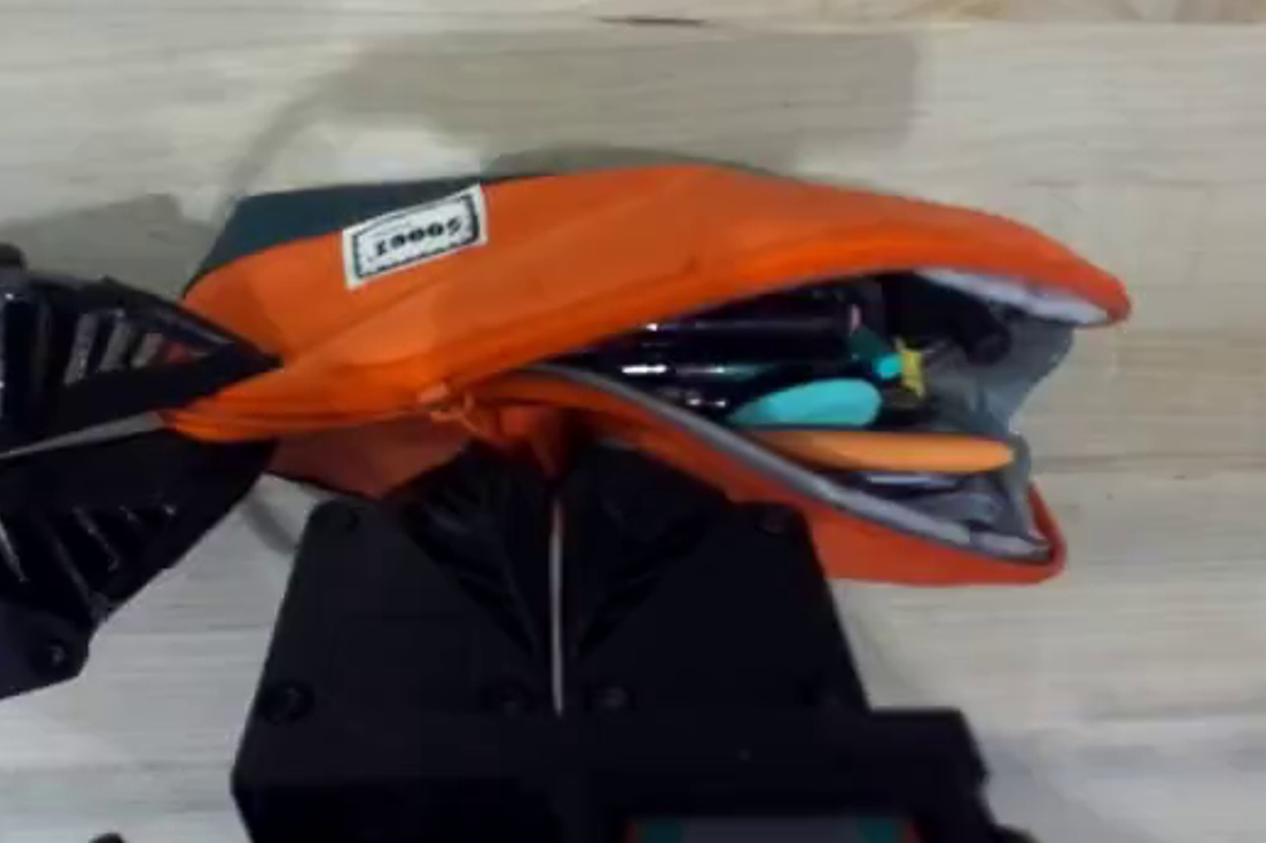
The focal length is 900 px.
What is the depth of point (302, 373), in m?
0.188
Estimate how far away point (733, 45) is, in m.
0.254
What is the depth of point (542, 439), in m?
0.190
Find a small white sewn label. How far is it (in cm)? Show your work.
Pixel: (417, 234)
Edges: (345, 259), (486, 210)
Size in pixels = sqrt((486 - 345)**2 + (259 - 210)**2) = 149 px
Actual size ~ 3.7 cm
Depth = focal length * actual size / size in pixels = 900 * 3.7 / 149 = 22.3 cm
